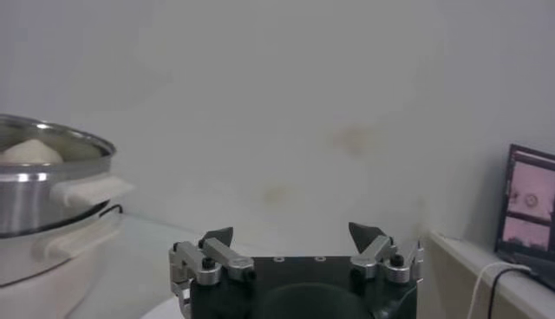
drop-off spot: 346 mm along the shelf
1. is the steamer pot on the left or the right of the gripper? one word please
left
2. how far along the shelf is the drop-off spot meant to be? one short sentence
the drop-off spot is 346 mm along the shelf.
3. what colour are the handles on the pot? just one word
white
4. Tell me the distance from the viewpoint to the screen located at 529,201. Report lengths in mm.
640 millimetres.
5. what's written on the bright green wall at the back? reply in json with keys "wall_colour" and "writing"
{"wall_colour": "light grey, not bright green", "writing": null}
